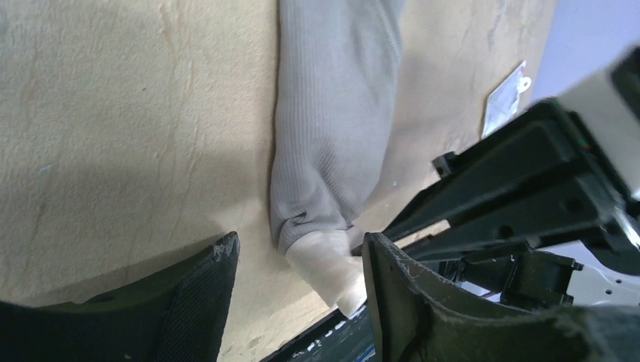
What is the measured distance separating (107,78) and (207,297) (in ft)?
0.250

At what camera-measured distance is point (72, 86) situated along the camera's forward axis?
0.095 meters

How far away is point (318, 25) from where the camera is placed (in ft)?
0.493

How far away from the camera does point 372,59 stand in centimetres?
18.7

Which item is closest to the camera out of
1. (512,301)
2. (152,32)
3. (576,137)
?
(152,32)

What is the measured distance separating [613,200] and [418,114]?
0.519 ft

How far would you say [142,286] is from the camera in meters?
0.085

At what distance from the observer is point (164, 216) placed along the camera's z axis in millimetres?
128

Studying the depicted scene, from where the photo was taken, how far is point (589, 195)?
141mm

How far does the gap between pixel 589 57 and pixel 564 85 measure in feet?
0.190

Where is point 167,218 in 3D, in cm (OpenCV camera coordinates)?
(-6.3, 1.4, 12.9)

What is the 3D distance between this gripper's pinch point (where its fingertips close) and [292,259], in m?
0.030

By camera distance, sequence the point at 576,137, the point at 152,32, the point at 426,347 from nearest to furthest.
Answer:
the point at 426,347
the point at 152,32
the point at 576,137

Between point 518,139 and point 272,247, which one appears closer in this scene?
point 518,139

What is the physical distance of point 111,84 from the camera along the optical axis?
0.102 meters

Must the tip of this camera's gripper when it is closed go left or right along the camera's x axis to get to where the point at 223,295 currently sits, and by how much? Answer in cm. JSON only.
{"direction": "left", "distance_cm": 3.0}

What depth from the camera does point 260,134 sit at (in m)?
0.153

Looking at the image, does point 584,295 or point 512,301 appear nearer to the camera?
point 584,295

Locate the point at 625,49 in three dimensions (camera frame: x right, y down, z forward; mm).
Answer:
(529, -237, 566)

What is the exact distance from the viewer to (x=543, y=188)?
0.155 meters

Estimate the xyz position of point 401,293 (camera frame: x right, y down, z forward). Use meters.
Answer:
(0.023, 0.033, 0.098)

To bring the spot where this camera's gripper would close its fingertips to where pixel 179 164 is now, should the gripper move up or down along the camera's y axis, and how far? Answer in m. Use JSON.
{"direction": "up", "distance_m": 0.033}

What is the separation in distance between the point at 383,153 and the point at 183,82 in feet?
0.442

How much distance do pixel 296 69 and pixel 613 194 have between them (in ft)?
0.499

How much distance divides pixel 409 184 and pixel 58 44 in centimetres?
26.6

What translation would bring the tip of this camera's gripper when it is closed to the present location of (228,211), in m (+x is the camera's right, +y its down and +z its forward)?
(-0.037, -0.012, 0.003)

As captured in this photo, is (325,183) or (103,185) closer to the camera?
(103,185)
